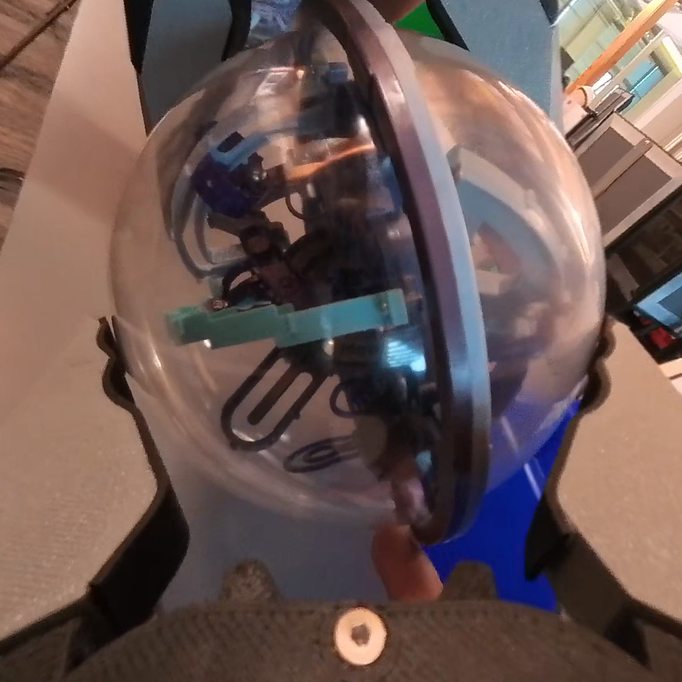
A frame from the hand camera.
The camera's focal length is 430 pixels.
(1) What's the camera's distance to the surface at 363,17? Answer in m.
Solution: 0.091 metres
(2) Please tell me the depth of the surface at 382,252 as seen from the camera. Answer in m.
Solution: 0.083 metres
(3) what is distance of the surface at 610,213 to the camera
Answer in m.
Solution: 0.812 metres
